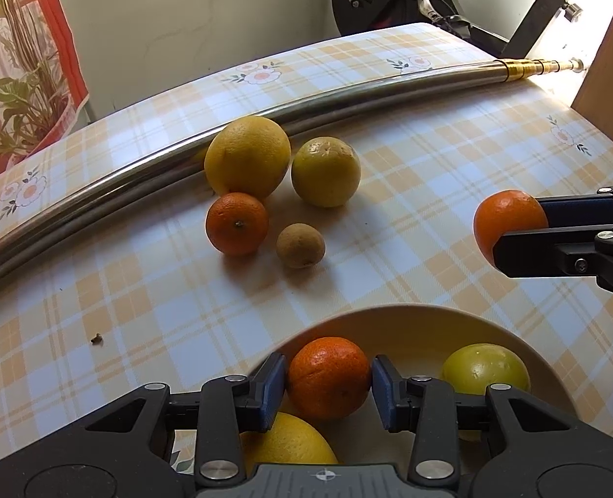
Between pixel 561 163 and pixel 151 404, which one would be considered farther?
pixel 561 163

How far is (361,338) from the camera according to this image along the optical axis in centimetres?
17.7

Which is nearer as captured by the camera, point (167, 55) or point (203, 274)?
point (203, 274)

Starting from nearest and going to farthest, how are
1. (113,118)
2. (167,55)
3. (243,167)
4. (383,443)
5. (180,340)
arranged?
(383,443) → (180,340) → (243,167) → (113,118) → (167,55)

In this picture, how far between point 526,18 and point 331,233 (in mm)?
819

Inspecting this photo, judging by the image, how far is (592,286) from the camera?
8.30 inches

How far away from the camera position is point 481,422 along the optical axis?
0.09 m

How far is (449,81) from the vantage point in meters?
0.33

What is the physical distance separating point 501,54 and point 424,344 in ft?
2.90

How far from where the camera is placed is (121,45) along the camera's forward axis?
0.99 metres

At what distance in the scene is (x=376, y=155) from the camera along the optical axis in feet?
0.93

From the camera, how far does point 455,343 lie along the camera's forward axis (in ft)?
0.57

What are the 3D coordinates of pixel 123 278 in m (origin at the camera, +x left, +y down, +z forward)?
(0.121, 0.017, 0.220)

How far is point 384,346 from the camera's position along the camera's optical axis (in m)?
0.18

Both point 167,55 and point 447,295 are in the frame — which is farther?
point 167,55

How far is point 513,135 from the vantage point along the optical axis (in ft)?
1.01

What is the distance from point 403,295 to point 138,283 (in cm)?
16.6

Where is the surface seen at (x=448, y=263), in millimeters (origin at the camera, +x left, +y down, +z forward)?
(-91, 9, 224)

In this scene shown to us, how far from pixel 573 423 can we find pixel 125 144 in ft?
1.20

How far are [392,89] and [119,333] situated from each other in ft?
0.96

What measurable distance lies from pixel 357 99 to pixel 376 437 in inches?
10.16

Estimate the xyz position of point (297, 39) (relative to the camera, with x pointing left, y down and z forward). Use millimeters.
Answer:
(48, -886, 1364)

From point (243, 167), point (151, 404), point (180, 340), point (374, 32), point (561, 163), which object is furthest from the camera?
point (374, 32)
